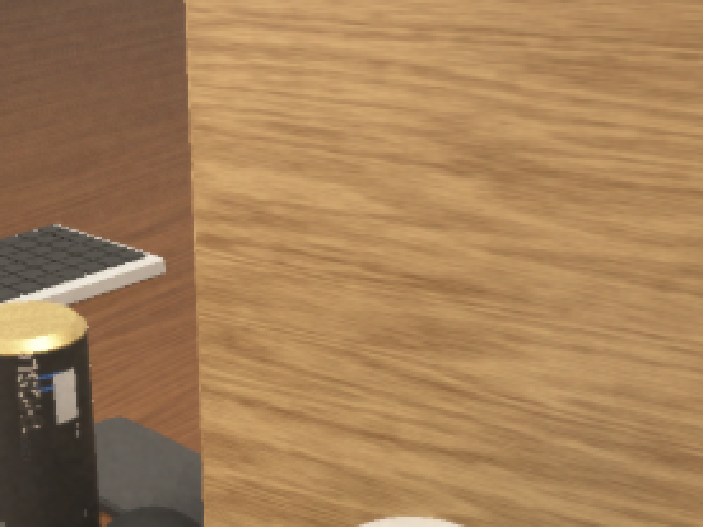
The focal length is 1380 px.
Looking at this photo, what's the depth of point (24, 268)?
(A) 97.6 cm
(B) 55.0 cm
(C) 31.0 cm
A
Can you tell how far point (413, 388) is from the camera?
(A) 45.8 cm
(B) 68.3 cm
A
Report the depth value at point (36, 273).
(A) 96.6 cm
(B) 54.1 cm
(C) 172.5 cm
A
